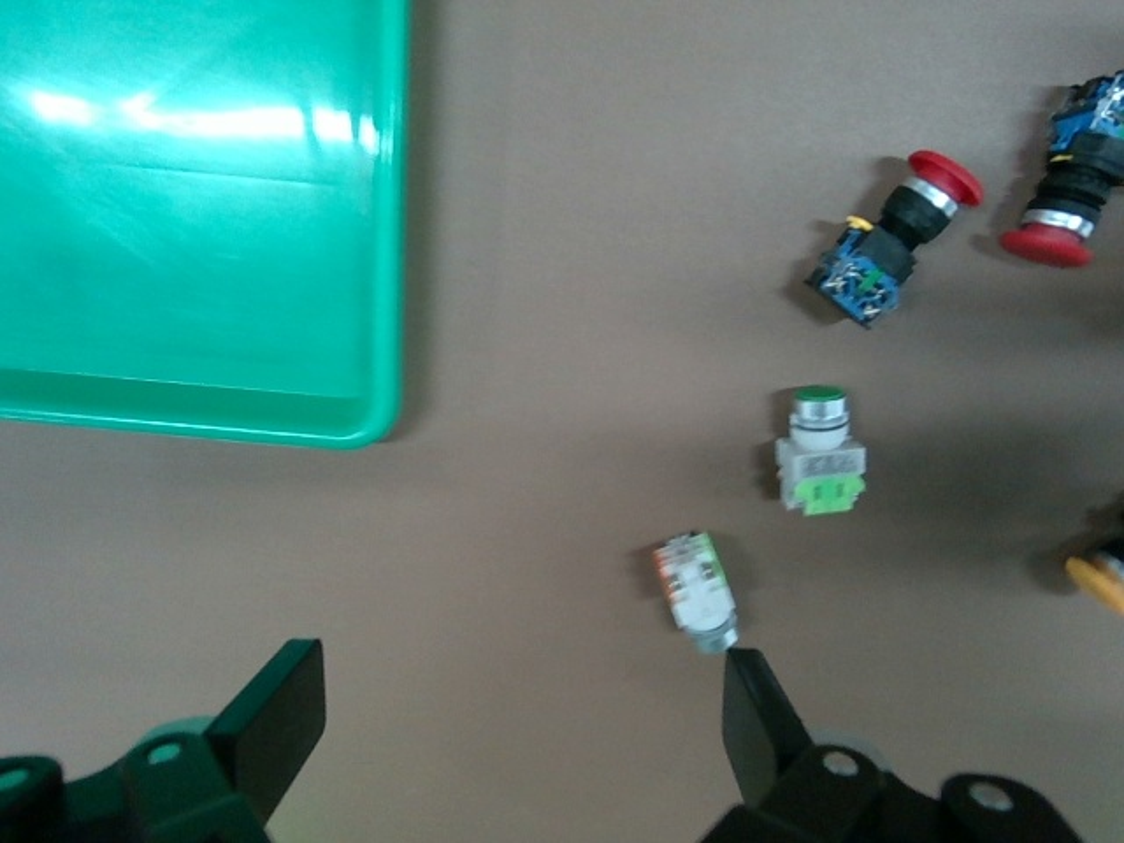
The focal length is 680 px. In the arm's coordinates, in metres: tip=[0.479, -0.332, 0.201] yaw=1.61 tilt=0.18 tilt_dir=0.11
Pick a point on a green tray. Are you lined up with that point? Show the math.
Green tray: pixel (204, 150)
Going straight down, the gripper lands at: (542, 440)
Error right in the image ≈ -0.157 m
Error up in the image ≈ 0.150 m
Image right, in the arm's axes = (cos(yaw), sin(yaw)) = (cos(1.61), sin(1.61)) = (-0.039, 0.999)
Image up, in the arm's axes = (-sin(yaw), cos(yaw)) = (-0.999, -0.039)
Move = error right · image right + error up · image up = -0.157 · (-0.039, 0.999) + 0.150 · (-0.999, -0.039) = (-0.144, -0.163) m
Goal = tip + move = (0.479, -0.332) + (-0.144, -0.163) = (0.335, -0.495) m
Distance to move = √((-0.144)² + (-0.163)²) = 0.217 m
Lined up (within 0.02 m)? 0.217 ≥ 0.02, so no
